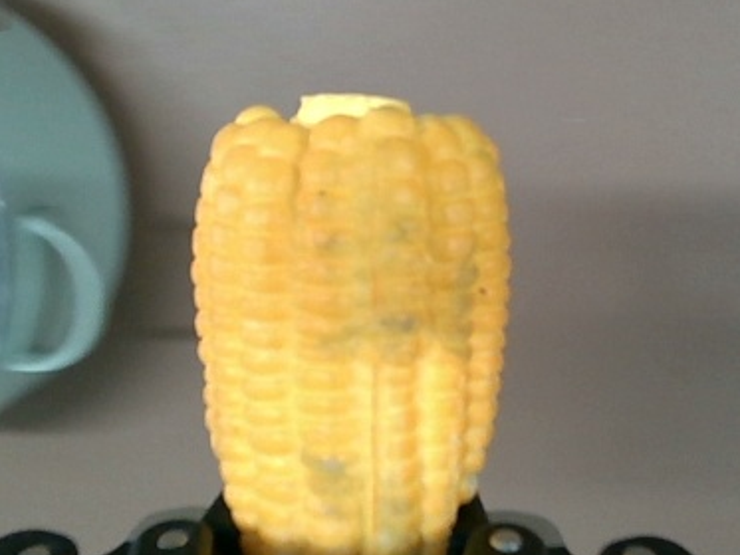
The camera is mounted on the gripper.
Q1. need distance the point at (302, 439) to the cob at pixel (352, 377)
I need it in centimetres. Tell me briefly.
A1. Just about 1.2 centimeters.

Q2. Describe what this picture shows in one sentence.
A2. A yellow ear of corn with some dark grayish patches stands upright between black gripper parts, with a pale greenish round object and a curved handle at the left against a gray background.

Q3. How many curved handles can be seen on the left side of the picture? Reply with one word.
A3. One

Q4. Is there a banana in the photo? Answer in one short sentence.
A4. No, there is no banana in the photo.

Q5. Estimate how far from the lens the cob at pixel (352, 377) is. I need it in centimetres. Tell me briefly.
A5. Its depth is about 11.3 centimeters.

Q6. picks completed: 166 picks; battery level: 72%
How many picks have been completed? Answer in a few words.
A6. 166 picks

Q7. Please verify whether the lens is less than 20 centimeters from the point at (407, 534). (yes/no)
A7. yes

